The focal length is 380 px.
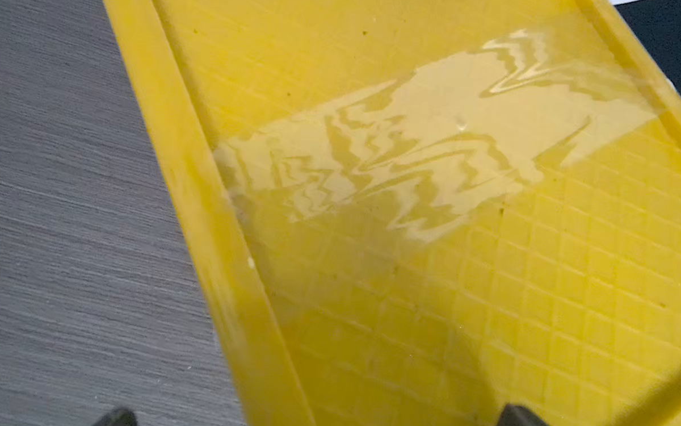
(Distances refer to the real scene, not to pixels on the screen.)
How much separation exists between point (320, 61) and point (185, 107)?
50 mm

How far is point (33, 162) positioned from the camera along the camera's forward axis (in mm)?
302

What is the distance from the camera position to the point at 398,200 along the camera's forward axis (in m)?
0.12

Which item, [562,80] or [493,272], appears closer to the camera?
[493,272]

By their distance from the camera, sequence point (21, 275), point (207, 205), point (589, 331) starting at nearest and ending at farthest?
point (207, 205) → point (589, 331) → point (21, 275)

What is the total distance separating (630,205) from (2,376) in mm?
372

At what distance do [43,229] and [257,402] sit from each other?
11.77 inches

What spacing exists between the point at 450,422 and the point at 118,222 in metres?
0.30

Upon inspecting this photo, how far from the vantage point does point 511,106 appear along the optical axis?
0.14 metres

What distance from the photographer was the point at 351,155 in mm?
121

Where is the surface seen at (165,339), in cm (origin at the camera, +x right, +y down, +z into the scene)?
(-13.5, 9.1, 28.3)

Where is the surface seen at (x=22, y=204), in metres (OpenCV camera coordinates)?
(-0.259, -0.007, 0.289)

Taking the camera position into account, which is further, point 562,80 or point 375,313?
point 562,80

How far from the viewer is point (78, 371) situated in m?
0.26

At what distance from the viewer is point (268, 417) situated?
0.280 ft

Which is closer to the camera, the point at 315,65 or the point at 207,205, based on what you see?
the point at 207,205

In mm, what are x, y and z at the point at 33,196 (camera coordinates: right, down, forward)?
(-254, -13, 293)

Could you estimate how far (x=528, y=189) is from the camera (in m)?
0.13

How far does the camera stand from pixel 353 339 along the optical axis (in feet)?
0.33

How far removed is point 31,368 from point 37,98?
0.713 feet

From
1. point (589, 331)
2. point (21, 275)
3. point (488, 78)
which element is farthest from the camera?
point (21, 275)

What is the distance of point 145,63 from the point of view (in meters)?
0.11

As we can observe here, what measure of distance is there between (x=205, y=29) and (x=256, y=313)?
0.09 meters
